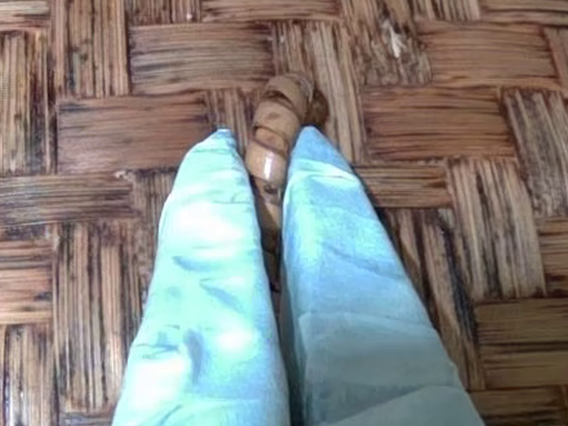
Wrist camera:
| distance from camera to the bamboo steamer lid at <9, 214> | 13.9cm. |
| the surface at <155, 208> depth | 14.1cm. |
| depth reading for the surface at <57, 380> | 13.1cm. |
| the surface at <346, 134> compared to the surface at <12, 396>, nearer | The surface at <12, 396>. |
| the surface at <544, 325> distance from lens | 14.5cm. |
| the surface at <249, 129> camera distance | 14.8cm. |
